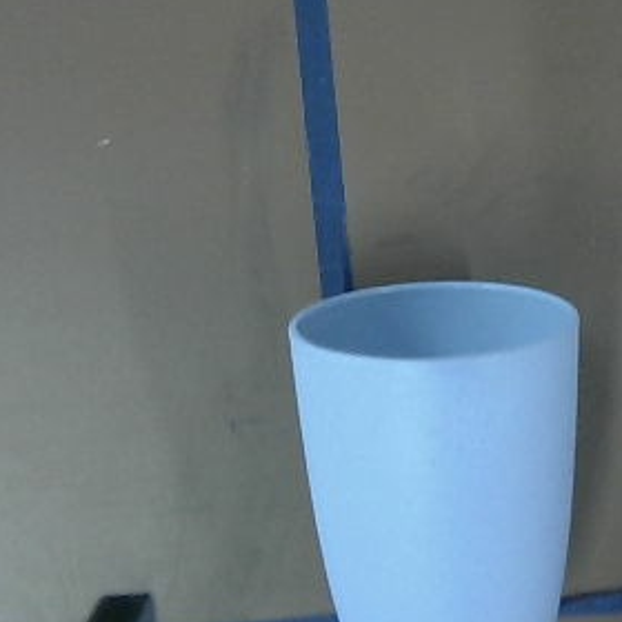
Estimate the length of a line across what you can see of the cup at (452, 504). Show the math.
Actual span: about 6.7 cm
Opposite edges: (314, 504), (569, 504)
Span in pixels = 569 - 314 = 255 px
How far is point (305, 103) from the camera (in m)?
0.308
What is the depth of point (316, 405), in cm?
26.0
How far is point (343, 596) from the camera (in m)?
0.276
